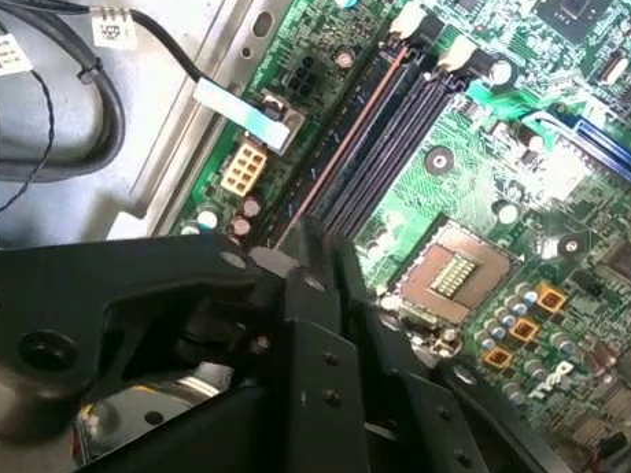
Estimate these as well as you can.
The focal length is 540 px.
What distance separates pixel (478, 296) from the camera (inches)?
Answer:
9.7 in
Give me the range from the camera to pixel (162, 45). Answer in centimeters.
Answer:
20.7 cm
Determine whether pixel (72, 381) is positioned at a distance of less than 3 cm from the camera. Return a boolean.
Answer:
false
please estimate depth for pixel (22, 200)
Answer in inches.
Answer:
9.0 in
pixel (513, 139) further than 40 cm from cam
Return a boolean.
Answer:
false
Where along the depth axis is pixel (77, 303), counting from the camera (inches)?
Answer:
3.0 in
